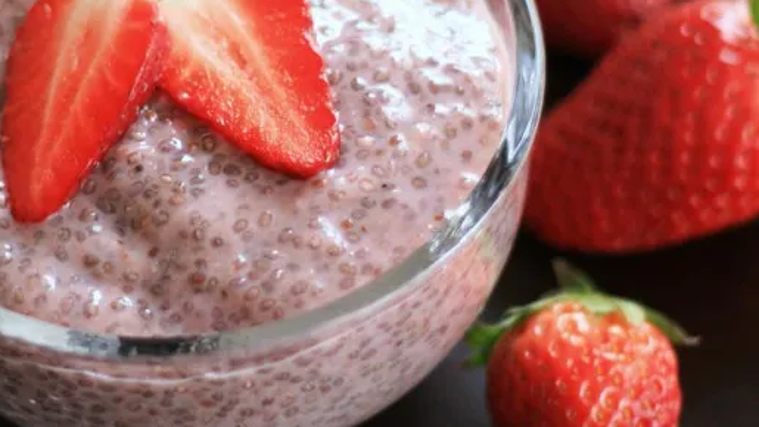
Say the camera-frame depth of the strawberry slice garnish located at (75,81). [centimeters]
29.0 cm.

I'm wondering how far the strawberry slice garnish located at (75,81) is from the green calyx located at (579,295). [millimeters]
76 mm.

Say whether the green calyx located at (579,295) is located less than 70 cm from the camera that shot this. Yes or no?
Yes.

